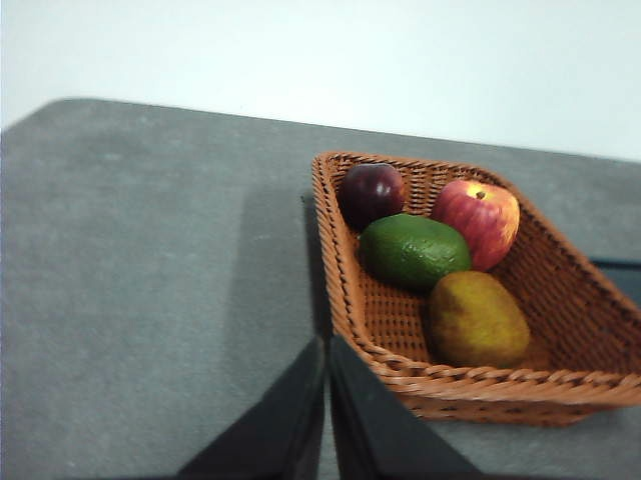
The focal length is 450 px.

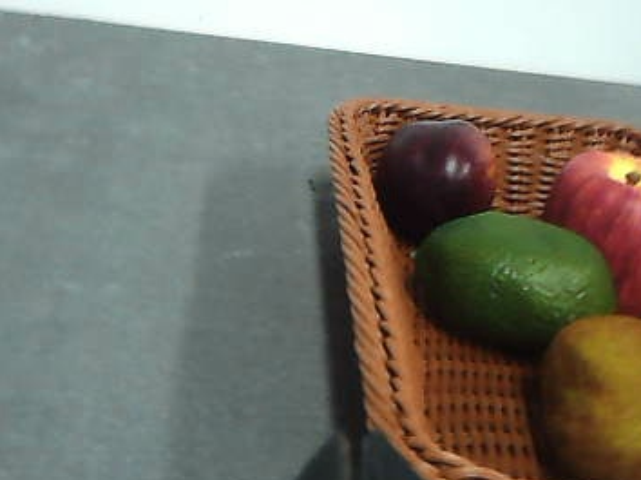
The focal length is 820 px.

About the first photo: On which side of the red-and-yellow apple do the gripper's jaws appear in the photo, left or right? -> Left.
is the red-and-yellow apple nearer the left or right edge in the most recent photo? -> Right.
